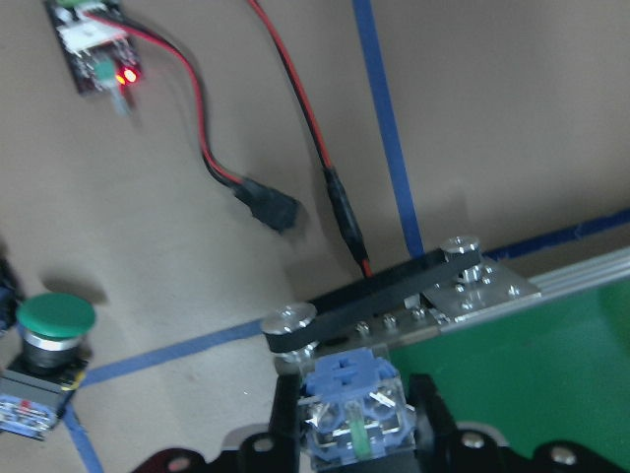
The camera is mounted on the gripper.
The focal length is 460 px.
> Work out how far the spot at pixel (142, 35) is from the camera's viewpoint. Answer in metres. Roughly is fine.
The spot at pixel (142, 35) sits about 0.23 metres away.
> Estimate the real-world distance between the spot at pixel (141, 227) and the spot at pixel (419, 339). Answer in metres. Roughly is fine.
The distance is about 0.17 metres.
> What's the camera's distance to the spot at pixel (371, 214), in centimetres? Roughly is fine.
28 centimetres from the camera.
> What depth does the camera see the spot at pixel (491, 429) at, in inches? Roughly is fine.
Close to 7 inches.
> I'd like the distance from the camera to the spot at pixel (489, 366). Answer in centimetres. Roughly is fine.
The camera is 23 centimetres from the spot at pixel (489, 366).
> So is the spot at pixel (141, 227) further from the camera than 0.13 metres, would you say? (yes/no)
Yes
